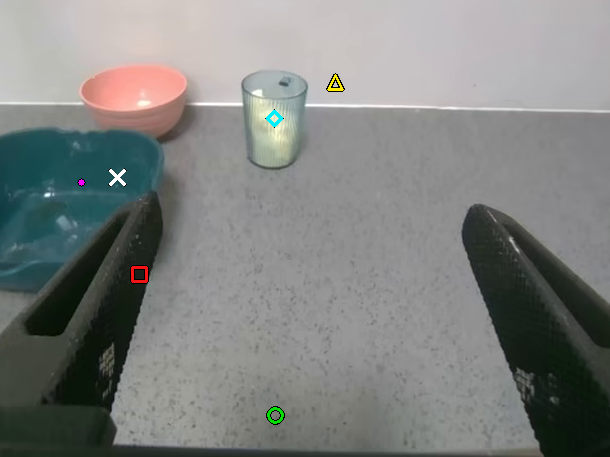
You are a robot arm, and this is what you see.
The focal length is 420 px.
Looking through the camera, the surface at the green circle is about 33 cm away.
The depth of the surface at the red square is 10 cm.
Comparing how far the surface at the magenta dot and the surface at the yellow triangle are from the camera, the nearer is the surface at the magenta dot.
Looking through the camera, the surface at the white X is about 49 cm away.
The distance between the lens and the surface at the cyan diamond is 52 cm.
